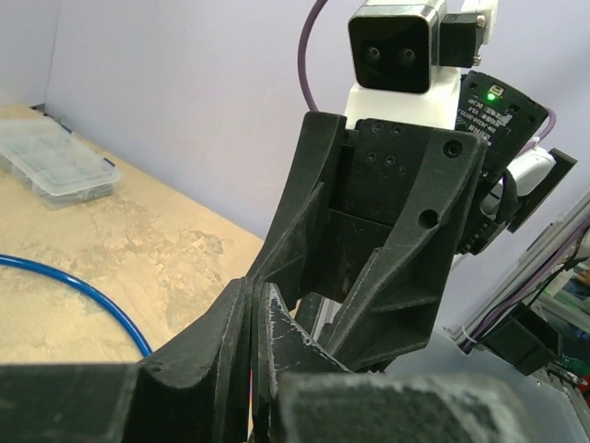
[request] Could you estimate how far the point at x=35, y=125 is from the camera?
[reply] 67.7 centimetres
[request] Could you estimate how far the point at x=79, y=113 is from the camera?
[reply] 84.7 centimetres
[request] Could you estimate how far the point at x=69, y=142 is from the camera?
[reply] 68.1 centimetres
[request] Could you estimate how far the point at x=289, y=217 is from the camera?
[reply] 18.5 centimetres
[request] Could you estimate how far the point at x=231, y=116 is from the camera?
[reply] 75.9 centimetres
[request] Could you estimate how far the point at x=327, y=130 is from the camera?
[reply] 20.1 centimetres
